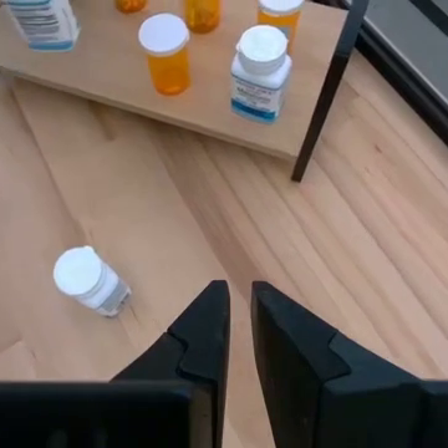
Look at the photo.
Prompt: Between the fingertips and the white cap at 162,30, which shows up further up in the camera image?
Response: The white cap at 162,30

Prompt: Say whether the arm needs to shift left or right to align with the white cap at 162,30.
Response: Left

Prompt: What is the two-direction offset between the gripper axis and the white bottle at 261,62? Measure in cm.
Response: Right by 3.6 centimetres, then up by 6.4 centimetres

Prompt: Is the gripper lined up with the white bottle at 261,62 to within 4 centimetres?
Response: Nope

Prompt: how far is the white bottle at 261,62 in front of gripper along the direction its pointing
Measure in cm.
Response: Roughly 26.0 centimetres

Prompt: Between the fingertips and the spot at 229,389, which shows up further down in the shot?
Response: The spot at 229,389

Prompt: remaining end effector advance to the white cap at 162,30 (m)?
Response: Roughly 0.310 metres

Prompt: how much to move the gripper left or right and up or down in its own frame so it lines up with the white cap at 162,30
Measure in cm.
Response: Left by 4.9 centimetres, then up by 9.3 centimetres

